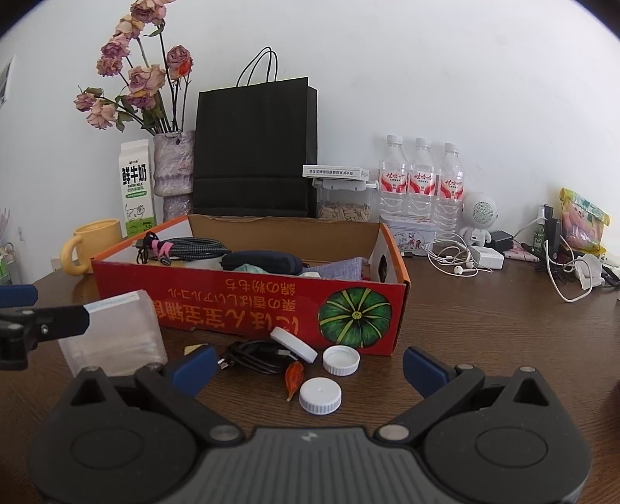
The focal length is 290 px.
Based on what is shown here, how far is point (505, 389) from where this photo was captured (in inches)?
2.58

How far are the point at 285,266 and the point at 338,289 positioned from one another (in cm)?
8.6

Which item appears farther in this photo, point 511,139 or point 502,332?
point 511,139

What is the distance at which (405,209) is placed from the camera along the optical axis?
56.5 cm

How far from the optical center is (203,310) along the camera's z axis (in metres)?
0.251

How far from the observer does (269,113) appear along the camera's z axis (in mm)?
489

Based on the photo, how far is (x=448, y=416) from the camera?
0.208 ft

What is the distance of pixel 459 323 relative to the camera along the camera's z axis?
0.295 m

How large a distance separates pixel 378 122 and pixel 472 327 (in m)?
0.479

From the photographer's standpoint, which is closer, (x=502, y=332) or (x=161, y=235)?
(x=502, y=332)

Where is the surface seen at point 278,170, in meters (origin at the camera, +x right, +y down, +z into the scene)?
(-0.062, -0.212, 0.525)

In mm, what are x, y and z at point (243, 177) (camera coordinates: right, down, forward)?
(-134, -207, 547)

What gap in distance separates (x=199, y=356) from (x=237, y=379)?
0.118 m

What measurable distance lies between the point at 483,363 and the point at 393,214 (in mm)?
380

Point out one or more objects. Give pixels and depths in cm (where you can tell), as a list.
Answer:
- dark pouch (263, 260): 28.6 cm
- braided cable (190, 246)
- lilac cloth (341, 268): 32.1 cm
- coiled black cable (252, 354)
- orange dried petal (294, 377): 20.6 cm
- black paper bag (253, 151): 52.4 cm

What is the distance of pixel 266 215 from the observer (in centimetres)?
56.3

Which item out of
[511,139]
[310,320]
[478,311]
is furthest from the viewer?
[511,139]

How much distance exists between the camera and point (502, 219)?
570 millimetres
